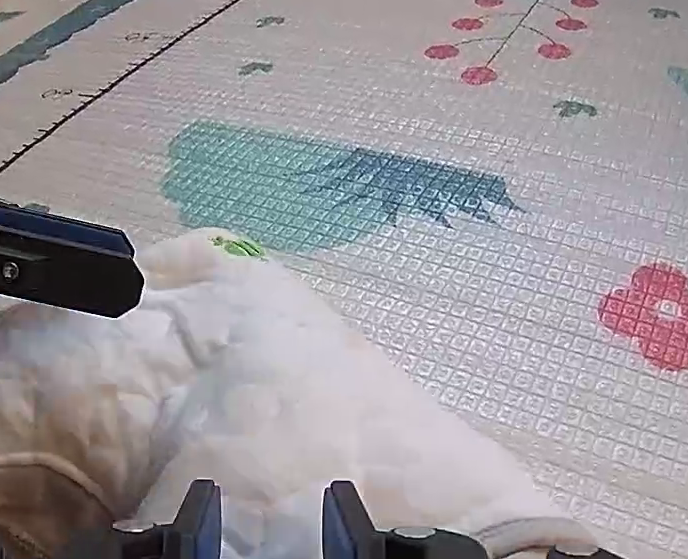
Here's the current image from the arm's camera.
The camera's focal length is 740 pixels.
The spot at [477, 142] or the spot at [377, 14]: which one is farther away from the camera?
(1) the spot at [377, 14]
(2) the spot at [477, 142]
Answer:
1
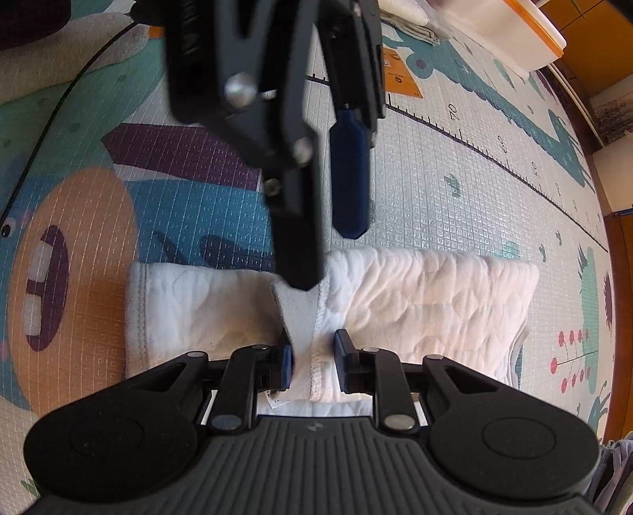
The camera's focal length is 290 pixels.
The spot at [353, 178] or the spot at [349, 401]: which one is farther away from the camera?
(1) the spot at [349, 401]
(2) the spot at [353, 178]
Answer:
1
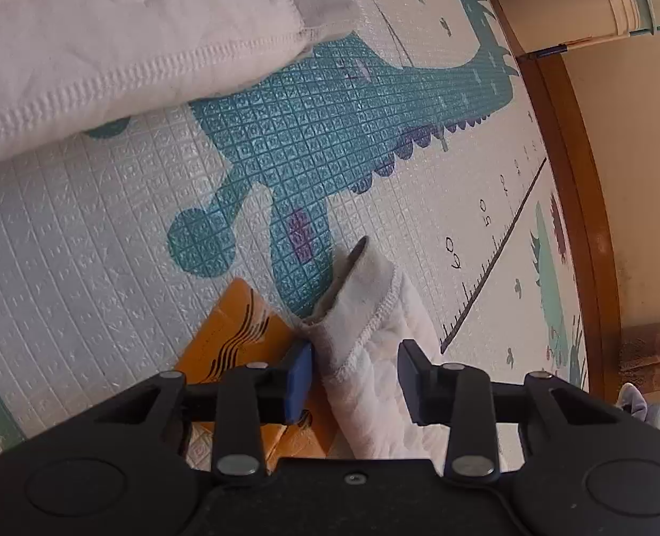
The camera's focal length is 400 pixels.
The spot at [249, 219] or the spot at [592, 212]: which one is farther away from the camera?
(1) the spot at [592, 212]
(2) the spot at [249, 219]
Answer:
1
